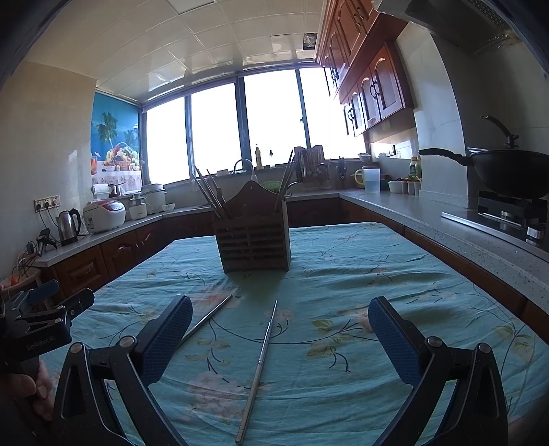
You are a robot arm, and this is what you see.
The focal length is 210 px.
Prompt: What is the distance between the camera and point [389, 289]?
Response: 27.4 cm.

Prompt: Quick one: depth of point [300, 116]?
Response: 225.5 cm.

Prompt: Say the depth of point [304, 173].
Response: 208.9 cm.

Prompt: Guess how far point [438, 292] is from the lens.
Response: 23.4 cm.

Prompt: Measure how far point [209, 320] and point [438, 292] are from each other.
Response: 32.8 cm.

